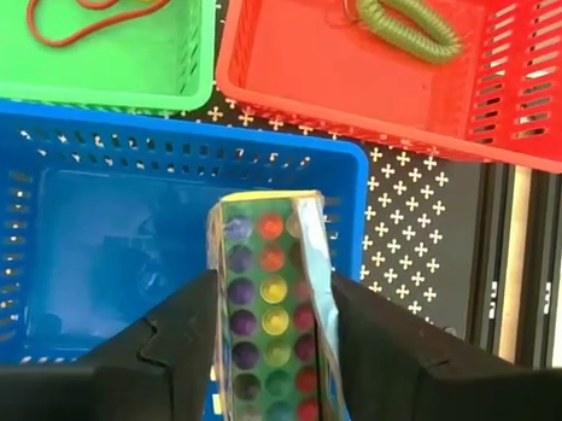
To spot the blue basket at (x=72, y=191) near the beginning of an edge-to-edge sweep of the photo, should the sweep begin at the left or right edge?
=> Left
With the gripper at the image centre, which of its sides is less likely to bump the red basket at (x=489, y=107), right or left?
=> Left
